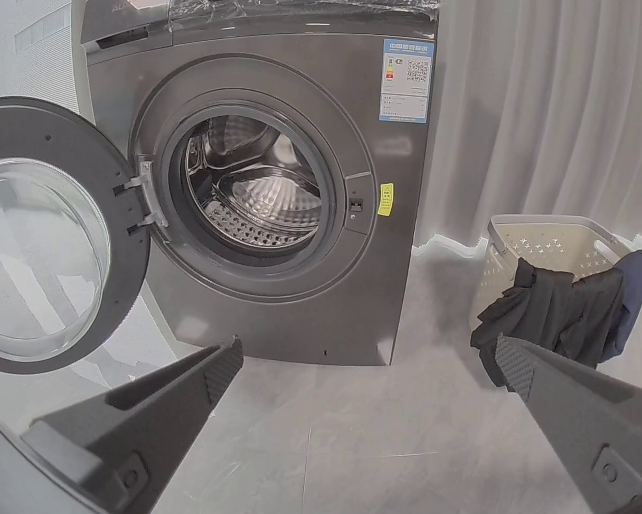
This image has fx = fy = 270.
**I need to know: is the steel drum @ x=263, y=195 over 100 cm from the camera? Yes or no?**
no

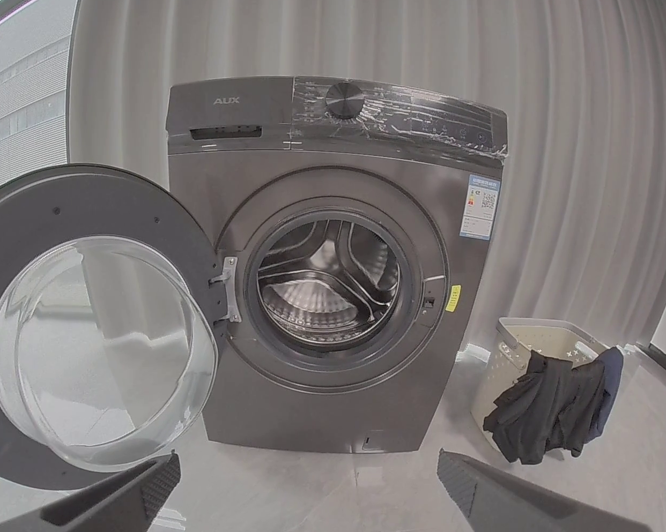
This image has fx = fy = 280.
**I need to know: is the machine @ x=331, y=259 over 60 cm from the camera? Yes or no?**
yes

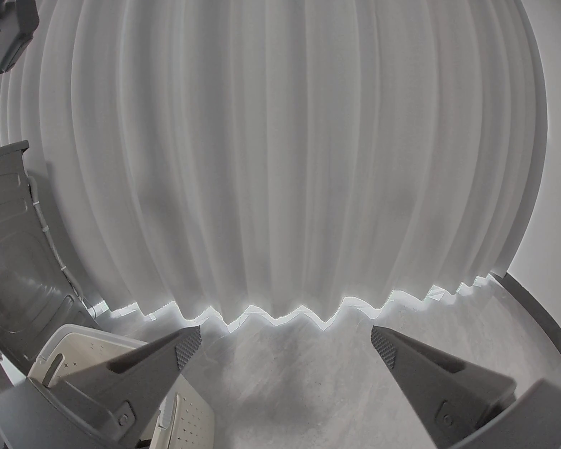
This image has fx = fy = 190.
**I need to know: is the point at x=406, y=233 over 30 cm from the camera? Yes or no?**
yes

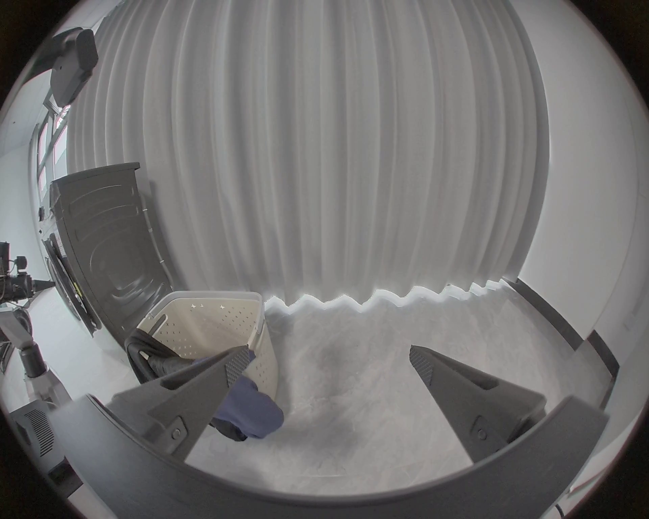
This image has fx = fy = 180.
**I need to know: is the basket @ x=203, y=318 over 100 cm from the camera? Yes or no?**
no

